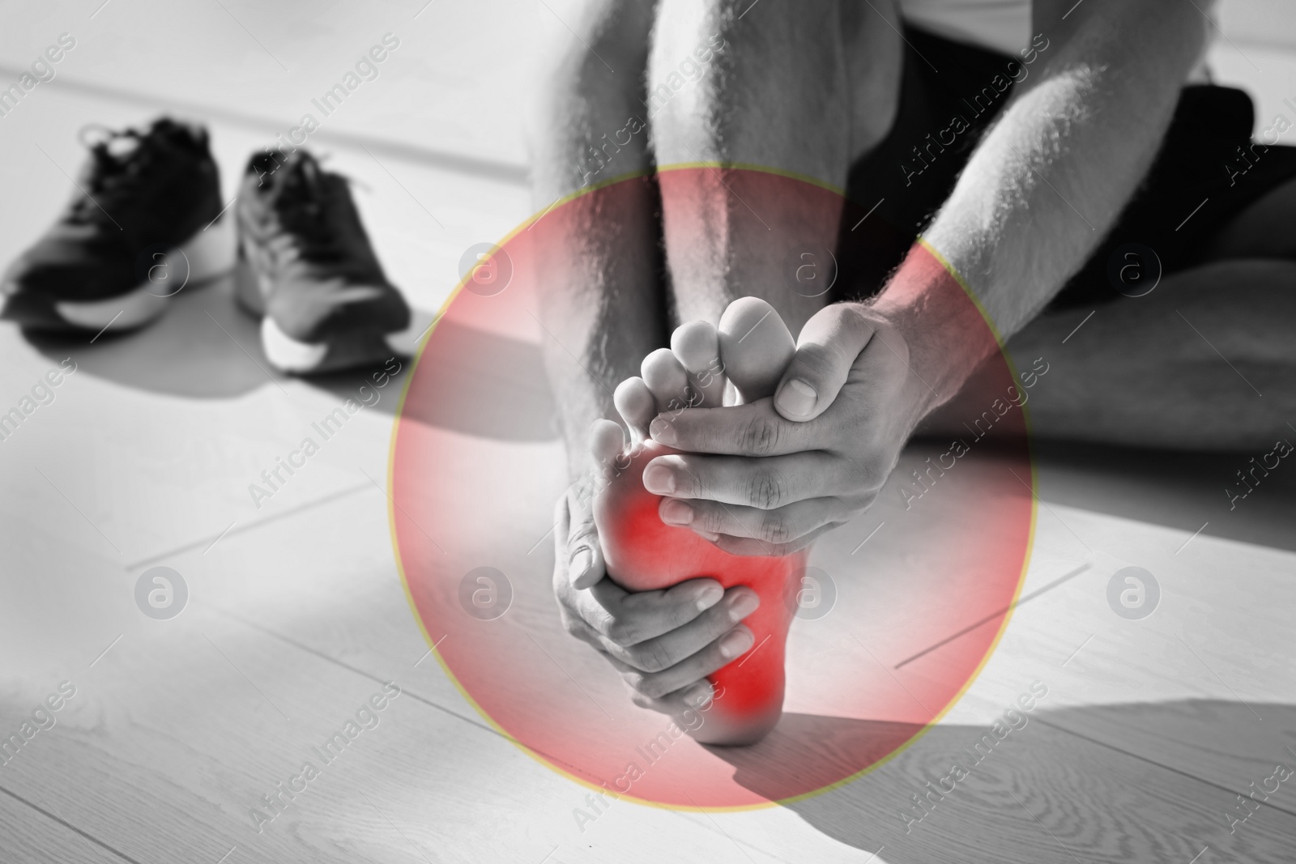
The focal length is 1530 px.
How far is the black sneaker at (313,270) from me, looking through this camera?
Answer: The camera is 49.6 inches from the black sneaker at (313,270).
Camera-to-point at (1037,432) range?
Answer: Around 44.9 inches.
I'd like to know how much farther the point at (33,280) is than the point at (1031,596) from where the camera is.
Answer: Approximately 13.1 inches.
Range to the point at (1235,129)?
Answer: About 42.7 inches.
